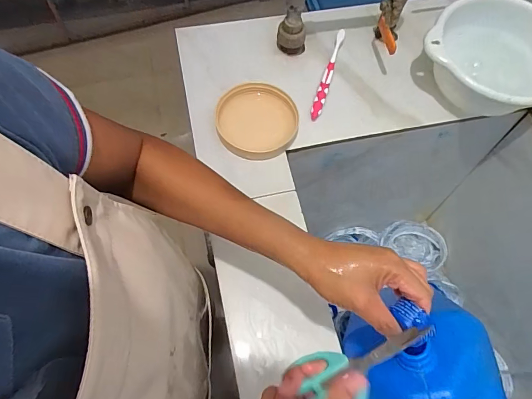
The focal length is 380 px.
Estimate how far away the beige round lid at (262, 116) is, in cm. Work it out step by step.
Opposite edges: (215, 122), (299, 122)
Actual size parallel to the image plane ~ 12.4 cm
Size in the image = 299 - 215 = 84 px
Distance = focal length * actual size / size in the image = 380 * 12.4 / 84 = 56.1 cm
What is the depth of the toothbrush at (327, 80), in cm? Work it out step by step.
Opposite edges: (343, 29), (312, 120)
Actual size parallel to the image plane ~ 15.5 cm
Size in the image = sqrt((343 - 312)**2 + (120 - 29)**2) = 96 px
Distance = focal length * actual size / size in the image = 380 * 15.5 / 96 = 61.4 cm
